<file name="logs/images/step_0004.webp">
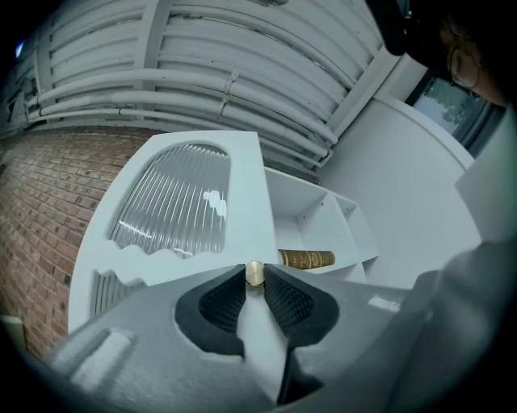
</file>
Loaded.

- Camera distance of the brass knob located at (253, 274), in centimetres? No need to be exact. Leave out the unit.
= 11
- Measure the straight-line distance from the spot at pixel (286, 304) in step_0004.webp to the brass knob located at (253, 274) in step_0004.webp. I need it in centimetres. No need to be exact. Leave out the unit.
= 4
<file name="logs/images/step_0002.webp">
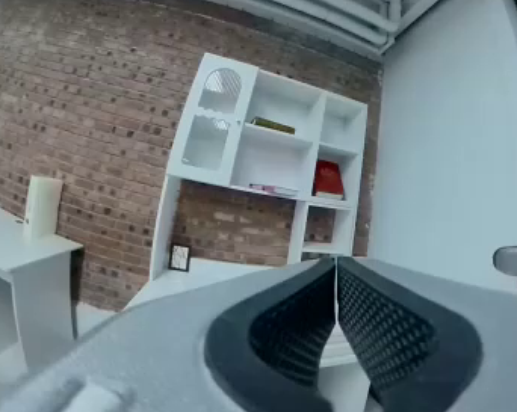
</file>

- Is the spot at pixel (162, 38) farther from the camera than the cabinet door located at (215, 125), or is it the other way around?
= spot at pixel (162, 38)
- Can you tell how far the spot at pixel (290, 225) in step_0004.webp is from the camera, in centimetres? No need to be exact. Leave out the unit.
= 63
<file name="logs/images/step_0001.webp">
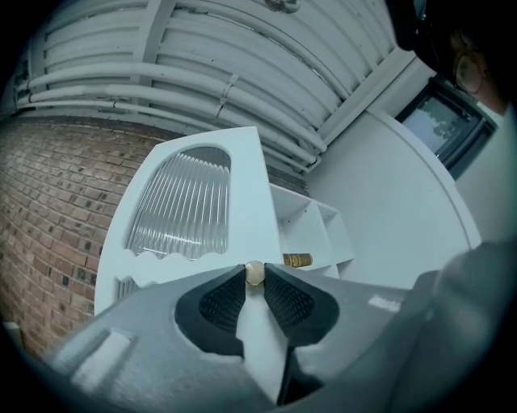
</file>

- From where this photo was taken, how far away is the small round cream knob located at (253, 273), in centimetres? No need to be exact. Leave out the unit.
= 11
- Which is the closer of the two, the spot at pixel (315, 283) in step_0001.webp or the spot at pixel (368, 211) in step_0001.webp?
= spot at pixel (315, 283) in step_0001.webp
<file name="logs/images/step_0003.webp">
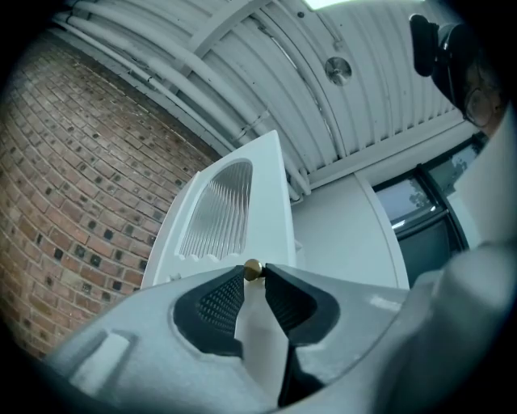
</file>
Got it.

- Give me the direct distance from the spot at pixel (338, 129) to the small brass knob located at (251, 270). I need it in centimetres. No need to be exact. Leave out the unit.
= 158
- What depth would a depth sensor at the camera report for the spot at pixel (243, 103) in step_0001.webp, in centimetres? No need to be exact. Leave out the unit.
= 66
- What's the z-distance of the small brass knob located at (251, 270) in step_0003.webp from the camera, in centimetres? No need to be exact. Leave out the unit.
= 11
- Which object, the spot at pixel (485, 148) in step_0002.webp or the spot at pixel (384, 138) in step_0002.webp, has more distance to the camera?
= spot at pixel (384, 138) in step_0002.webp
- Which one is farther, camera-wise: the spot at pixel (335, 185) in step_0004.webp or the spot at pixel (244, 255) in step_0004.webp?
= spot at pixel (335, 185) in step_0004.webp
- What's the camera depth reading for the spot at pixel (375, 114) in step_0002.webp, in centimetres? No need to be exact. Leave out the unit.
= 153
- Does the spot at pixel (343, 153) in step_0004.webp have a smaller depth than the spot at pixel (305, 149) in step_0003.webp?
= Yes.
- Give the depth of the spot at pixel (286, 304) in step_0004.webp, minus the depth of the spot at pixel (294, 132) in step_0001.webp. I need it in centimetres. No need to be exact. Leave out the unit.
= -81
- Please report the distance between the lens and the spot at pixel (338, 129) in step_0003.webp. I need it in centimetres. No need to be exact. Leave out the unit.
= 107
